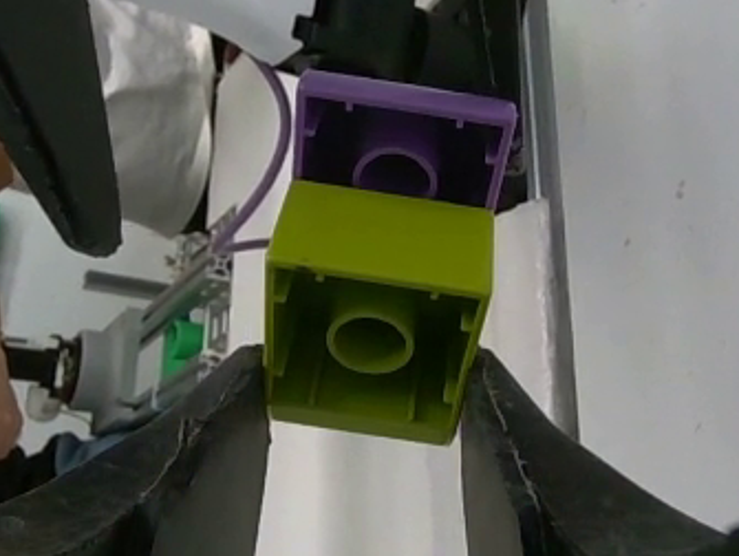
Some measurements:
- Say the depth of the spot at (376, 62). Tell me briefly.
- I'd say 492 mm.
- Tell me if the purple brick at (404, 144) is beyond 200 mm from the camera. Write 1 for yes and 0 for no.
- 0
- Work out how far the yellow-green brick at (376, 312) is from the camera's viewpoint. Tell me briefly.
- Somewhere near 128 mm.
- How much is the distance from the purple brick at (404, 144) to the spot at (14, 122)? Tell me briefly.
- Around 68 mm, point to point.
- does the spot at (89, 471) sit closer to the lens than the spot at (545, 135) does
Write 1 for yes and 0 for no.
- 1
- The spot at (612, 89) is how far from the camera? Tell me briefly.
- Approximately 473 mm.
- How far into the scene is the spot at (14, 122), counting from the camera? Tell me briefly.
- The camera is 147 mm from the spot at (14, 122).
